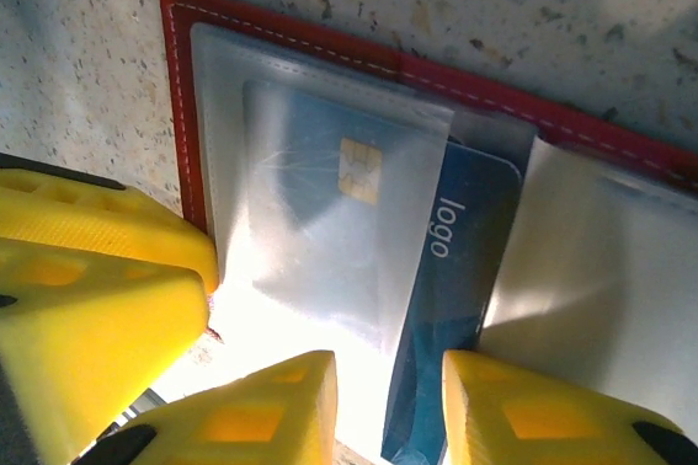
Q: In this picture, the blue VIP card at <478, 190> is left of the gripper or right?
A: right
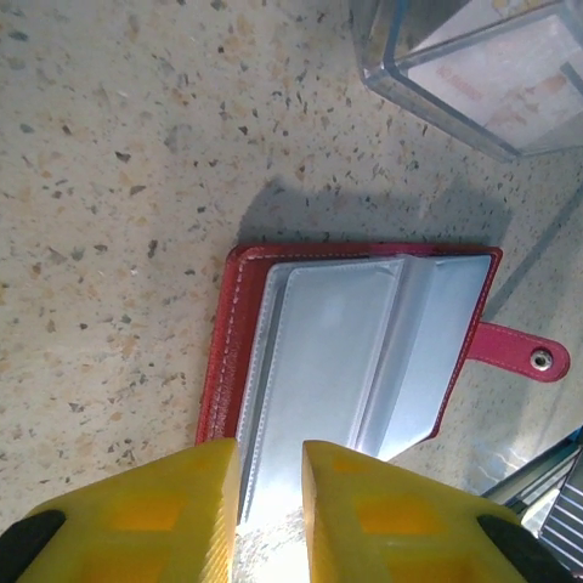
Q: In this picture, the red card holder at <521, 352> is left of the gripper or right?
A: right
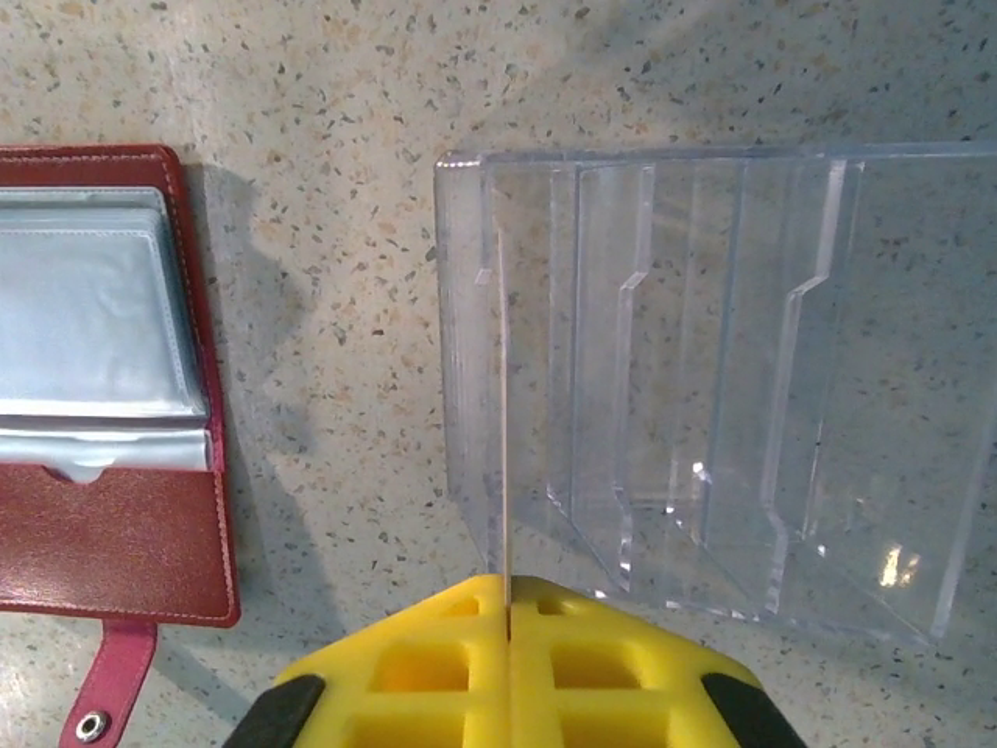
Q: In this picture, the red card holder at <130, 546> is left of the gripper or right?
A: left
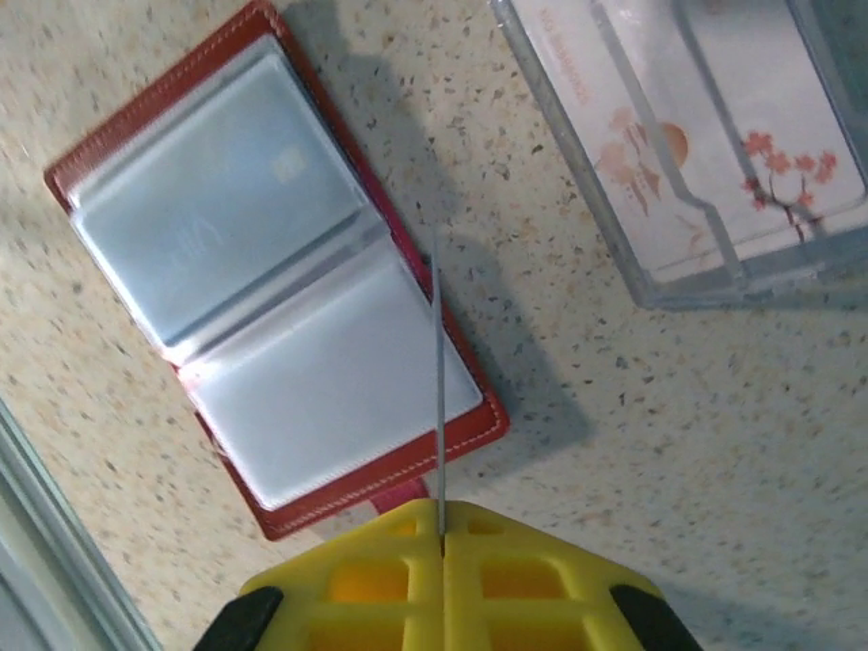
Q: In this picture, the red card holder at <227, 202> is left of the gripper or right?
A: left
